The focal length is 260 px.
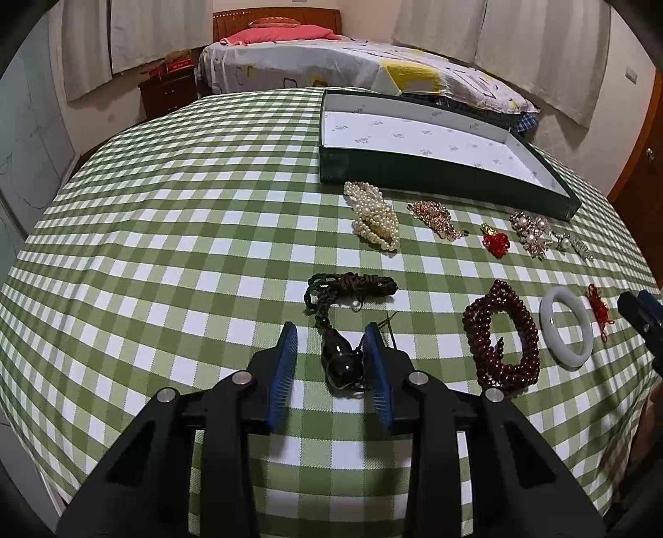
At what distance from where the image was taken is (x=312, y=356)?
0.123 meters

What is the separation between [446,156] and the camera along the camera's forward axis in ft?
0.878

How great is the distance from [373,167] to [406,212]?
0.045 metres

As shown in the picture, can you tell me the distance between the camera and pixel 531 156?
0.926 feet

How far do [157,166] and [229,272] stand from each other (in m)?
0.203

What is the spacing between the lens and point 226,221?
178 millimetres

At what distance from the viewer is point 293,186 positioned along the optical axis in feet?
0.681

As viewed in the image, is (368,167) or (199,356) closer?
(199,356)

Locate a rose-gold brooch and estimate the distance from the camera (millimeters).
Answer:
(435, 213), 187 millimeters

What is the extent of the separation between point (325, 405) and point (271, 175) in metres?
0.191

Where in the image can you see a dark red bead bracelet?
[502,335]

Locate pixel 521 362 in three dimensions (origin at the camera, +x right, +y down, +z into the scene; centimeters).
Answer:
(11.8, 5.9, 11.8)

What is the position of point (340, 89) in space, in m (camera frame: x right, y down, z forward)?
(0.019, -0.367, 0.433)

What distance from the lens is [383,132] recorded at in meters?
0.290

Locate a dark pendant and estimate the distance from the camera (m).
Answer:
(341, 364), 0.109 m

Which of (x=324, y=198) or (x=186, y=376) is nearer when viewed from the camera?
(x=186, y=376)

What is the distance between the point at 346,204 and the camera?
0.196 m

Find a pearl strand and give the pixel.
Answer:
(374, 215)

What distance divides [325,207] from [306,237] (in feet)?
0.115

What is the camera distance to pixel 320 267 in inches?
6.18

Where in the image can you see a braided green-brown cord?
(350, 285)

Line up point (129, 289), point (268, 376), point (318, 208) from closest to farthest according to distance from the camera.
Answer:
1. point (268, 376)
2. point (129, 289)
3. point (318, 208)

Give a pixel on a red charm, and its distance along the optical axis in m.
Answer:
(495, 242), 0.170 m
